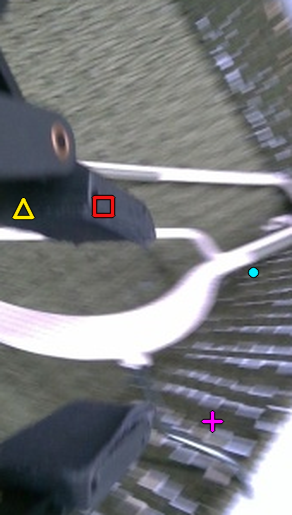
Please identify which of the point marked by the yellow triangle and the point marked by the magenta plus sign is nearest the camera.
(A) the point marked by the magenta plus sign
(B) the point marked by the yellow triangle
(B) the point marked by the yellow triangle
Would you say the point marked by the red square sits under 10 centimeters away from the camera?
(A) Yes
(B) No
(A) Yes
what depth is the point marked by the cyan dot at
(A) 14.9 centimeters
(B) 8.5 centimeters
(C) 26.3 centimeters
(C) 26.3 centimeters
